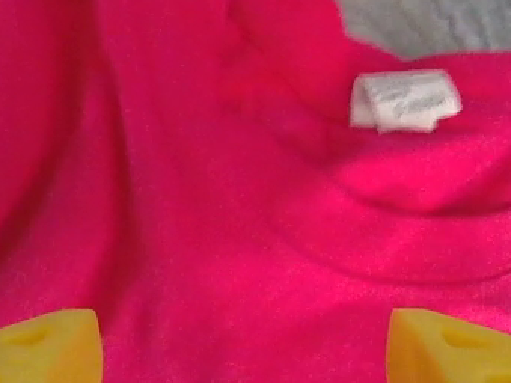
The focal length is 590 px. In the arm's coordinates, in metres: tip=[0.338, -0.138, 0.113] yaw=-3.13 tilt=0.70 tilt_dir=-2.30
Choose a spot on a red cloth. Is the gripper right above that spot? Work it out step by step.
Red cloth: pixel (139, 153)
Where the gripper would land: (128, 277)
Error right in the image: about 0.003 m
Error up in the image: about 0.030 m
Image right, in the arm's axes = (cos(yaw), sin(yaw)) = (cos(-3.13), sin(-3.13)) = (-1.000, -0.012)
Image up, in the arm's axes = (-sin(yaw), cos(yaw)) = (0.012, -1.000)
Move = error right * image right + error up * image up = 0.003 * (-1.000, -0.012) + 0.030 * (0.012, -1.000) = (-0.003, -0.030) m
Target = tip + move = (0.338, -0.138) + (-0.003, -0.030) = (0.335, -0.168) m
Distance to move = sqrt((-0.003)^2 + (-0.030)^2) = 0.030 m
Lined up (within 0.02 m)? 0.030 >= 0.02, so no
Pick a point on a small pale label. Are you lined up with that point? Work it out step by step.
Small pale label: pixel (394, 100)
Where the gripper would land: (128, 277)
Error right in the image: about 0.080 m
Error up in the image: about 0.045 m
Image right, in the arm's axes = (cos(yaw), sin(yaw)) = (cos(-3.13), sin(-3.13)) = (-1.000, -0.012)
Image up, in the arm's axes = (-sin(yaw), cos(yaw)) = (0.012, -1.000)
Move = error right * image right + error up * image up = 0.080 * (-1.000, -0.012) + 0.045 * (0.012, -1.000) = (-0.079, -0.046) m
Target = tip + move = (0.338, -0.138) + (-0.079, -0.046) = (0.259, -0.184) m
Distance to move = sqrt((-0.079)^2 + (-0.046)^2) = 0.091 m
Lined up (within 0.02 m)? 0.091 >= 0.02, so no
